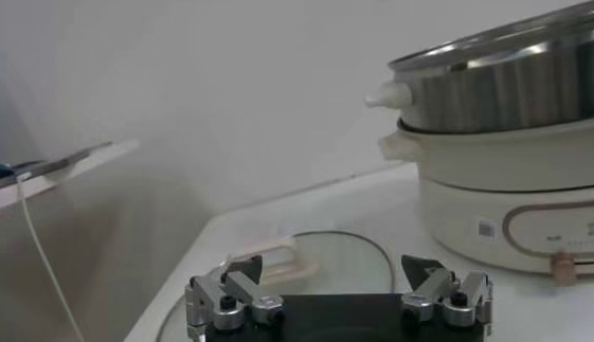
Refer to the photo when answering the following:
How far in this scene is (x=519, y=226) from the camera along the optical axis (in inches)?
11.26

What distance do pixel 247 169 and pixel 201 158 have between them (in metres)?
0.100

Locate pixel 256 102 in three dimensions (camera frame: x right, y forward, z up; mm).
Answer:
(-81, 713, 138)

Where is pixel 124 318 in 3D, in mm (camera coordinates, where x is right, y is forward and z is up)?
(-435, 885, -372)

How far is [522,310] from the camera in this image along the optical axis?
27.9 centimetres

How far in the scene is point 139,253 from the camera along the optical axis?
83.0cm

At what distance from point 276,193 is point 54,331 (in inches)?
28.48

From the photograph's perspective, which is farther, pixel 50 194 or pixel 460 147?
pixel 50 194

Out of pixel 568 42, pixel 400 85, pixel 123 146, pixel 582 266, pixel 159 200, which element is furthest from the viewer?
pixel 159 200

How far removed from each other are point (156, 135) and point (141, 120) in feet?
0.136

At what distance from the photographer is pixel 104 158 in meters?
0.565

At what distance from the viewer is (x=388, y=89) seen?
0.365 m

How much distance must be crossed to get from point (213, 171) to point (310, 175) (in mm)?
210

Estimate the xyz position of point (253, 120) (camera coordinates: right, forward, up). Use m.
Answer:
(-0.088, 0.724, 0.104)

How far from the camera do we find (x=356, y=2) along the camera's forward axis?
0.648 meters

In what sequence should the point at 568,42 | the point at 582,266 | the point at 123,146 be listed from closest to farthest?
1. the point at 568,42
2. the point at 582,266
3. the point at 123,146

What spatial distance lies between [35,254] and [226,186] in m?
0.520

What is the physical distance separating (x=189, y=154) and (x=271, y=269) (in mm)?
430

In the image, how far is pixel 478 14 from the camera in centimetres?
63.8

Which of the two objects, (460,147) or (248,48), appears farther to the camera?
(248,48)

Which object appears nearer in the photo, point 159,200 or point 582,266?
point 582,266

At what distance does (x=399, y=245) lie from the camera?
0.436 meters

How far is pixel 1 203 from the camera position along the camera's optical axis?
1.252 ft
